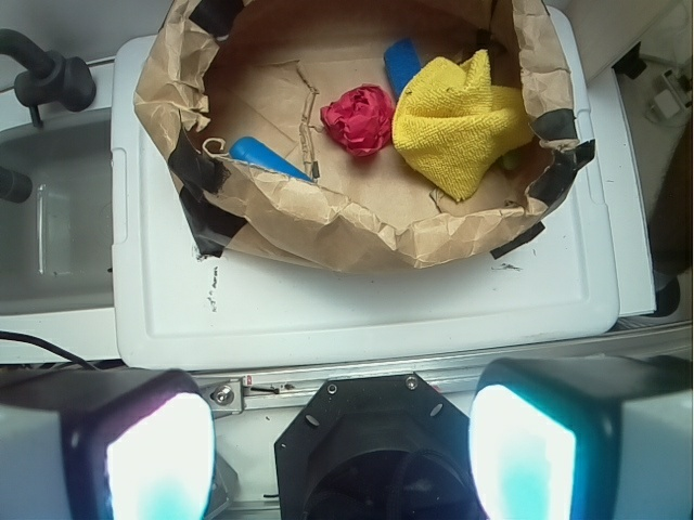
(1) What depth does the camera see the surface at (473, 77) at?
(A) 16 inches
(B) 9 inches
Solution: (B)
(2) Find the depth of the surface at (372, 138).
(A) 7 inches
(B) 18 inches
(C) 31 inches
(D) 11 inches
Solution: (D)
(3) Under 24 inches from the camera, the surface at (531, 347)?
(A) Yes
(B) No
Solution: (A)
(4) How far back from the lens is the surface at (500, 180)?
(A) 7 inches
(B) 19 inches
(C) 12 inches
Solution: (C)
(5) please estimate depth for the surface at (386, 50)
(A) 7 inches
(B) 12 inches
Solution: (B)
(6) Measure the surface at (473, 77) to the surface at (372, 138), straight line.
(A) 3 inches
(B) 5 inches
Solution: (A)
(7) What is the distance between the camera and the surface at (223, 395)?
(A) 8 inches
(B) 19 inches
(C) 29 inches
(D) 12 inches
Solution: (D)
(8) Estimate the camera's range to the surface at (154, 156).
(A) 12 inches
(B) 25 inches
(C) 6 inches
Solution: (A)
